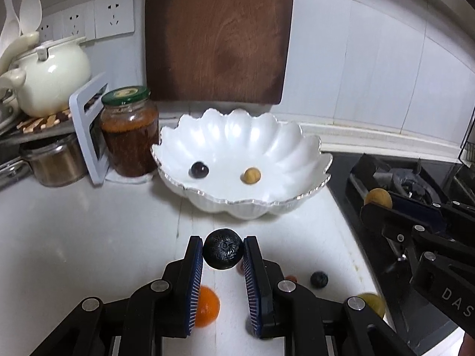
Is the black berry at <223, 249> narrower than a width of 5 centimeters? Return a boolean. true
Look at the blueberry at <319, 280>. Is the dark grape at <198, 170> closer to the camera than that, or farther? farther
Answer farther or closer: relative to the camera, which way must the blueberry at <319, 280> move to reach the black berry at <223, 249>? closer
To get the dark grape at <198, 170> onto the black berry at <223, 249>, is the required image direction down or up? down
If the tan fruit at <378, 197> stays put, which way does the tan ball at <250, 175> go to reach it, right or left? right
To bring the blueberry at <319, 280> over to the jar at <129, 131>, does the robot need to move it down or up in the image? up
With the blueberry at <319, 280> as the reference, is the black berry at <223, 249> to its left or right in the image? left
If the tan fruit at <378, 197> were pushed to the tan ball at <250, 175>, would it move closer to the viewer or farther from the viewer? farther
